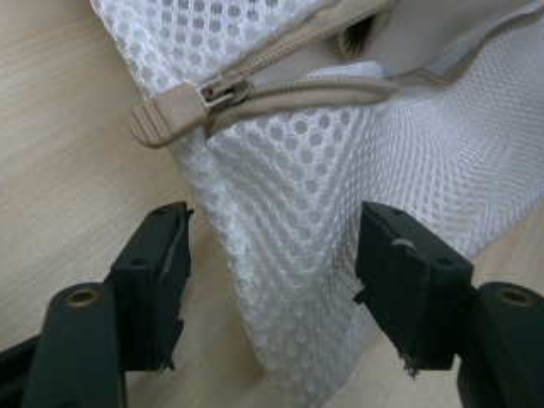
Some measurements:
Prompt: If you stretched a string from the point at (345, 92) straight to the zipper tape at pixel (311, 84), how long would it be? Roughly is fine.
Response: 0.01 metres

Prompt: If you stretched a string from the point at (7, 145) straight to the point at (252, 390), how long would it be? Roughly is fine.
Response: 0.11 metres

Prompt: If you stretched a string from the point at (130, 94) straight to the point at (242, 24), how long would it be? Roughly is fine.
Response: 0.06 metres

